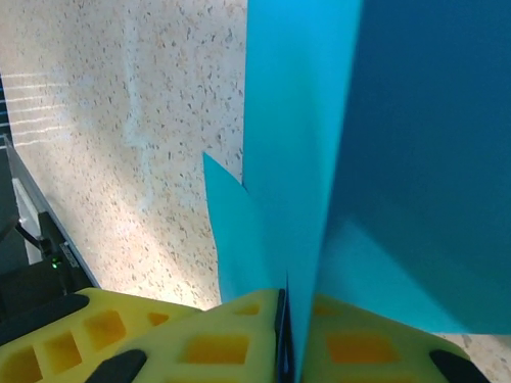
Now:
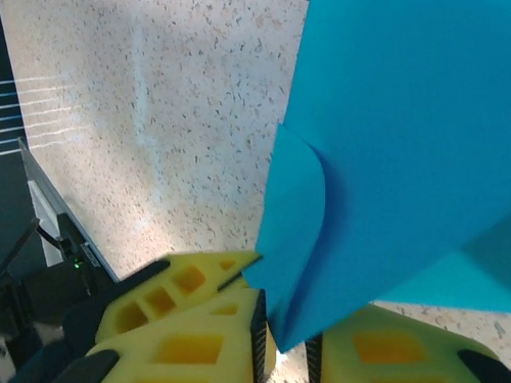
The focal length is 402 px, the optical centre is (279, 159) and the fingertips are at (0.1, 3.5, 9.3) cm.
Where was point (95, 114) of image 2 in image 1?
[75, 110]
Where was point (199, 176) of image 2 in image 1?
[172, 173]
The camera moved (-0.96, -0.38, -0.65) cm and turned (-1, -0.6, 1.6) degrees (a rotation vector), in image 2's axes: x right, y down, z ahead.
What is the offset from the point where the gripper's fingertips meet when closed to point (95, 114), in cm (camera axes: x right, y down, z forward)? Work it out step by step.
In image 1: (75, 110)
Lens distortion: small
With the camera's turn undone = (75, 110) rotated by (1, 0.6, -1.6) degrees = (78, 109)
Shift in x = 78 - 95 = -17 px
Pixels from centre = 78 - 279 = -201 px
Depth = (focal length * move right - pixels from centre * move ahead) / shift = (402 * (-0.96) - (-201) * (-0.65)) / (-17) = (-385.92 - 130.65) / (-17) = -516.57 / (-17) = 30.4 cm
Right of the camera = (x - centre x) * depth / focal length = (95 - 279) * 30.4 / 402 = -13.9 cm
Down from the camera = (y - centre y) * depth / focal length = (114 - 159) * 30.4 / 402 = -3.4 cm
Offset = (right, down, depth) - fingertips = (-13.9, -3.4, 30.4) - (0.1, 3.5, 9.3) = (-14.0, -6.9, 21.1) cm
Would closing now pinch that exact spot? no
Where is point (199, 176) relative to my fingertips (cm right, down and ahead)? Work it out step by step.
In image 1: (172, 173)
Lens distortion: small
With the camera's turn undone = (172, 173) rotated by (1, 0.6, -1.6) degrees = (177, 169)
Shift in x = 177 - 199 = -22 px
Pixels from centre = 177 - 279 = -102 px
Depth = (focal length * move right - pixels from centre * move ahead) / shift = (402 * (-0.96) - (-102) * (-0.65)) / (-22) = (-385.92 - 66.3) / (-22) = -452.22 / (-22) = 20.6 cm
Right of the camera = (x - centre x) * depth / focal length = (199 - 279) * 20.6 / 402 = -4.1 cm
Down from the camera = (y - centre y) * depth / focal length = (176 - 159) * 20.6 / 402 = 0.9 cm
Offset = (right, down, depth) - fingertips = (-4.1, 0.9, 20.6) - (0.1, 3.5, 9.3) = (-4.2, -2.6, 11.3) cm
Would closing now pinch that exact spot? no
